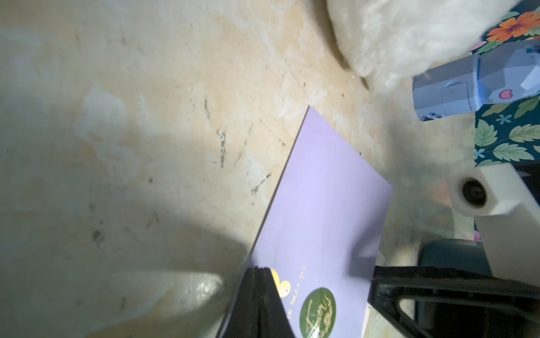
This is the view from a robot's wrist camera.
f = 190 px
(1) Would the tool's pointing direction hit within 0.028 metres of the green round seal @ (317,313)?
Solution: nope
(2) Would the tool's pointing direction hit within 0.02 metres of the lilac envelope @ (321,205)?
Solution: nope
(3) How far to the left or right of where the gripper is pointing is the light-blue toy @ (456,91) in m? Tell me briefly.
Solution: Something like 0.223 metres to the right.
(4) How far is it, along the gripper's heading, from the fingertips to the green round seal @ (317,313) in m? Tell me briefly.
Solution: Roughly 0.009 metres ahead of the tips.
(5) What's the approach distance from the fingertips to the lilac envelope @ (321,205) in m? Tell me briefly.
Solution: Approximately 0.043 metres.
(6) How far must I push the gripper forward so the fingertips line up with the light-blue toy @ (456,91) in m? Tell me briefly.
Solution: About 0.167 metres along the axis.
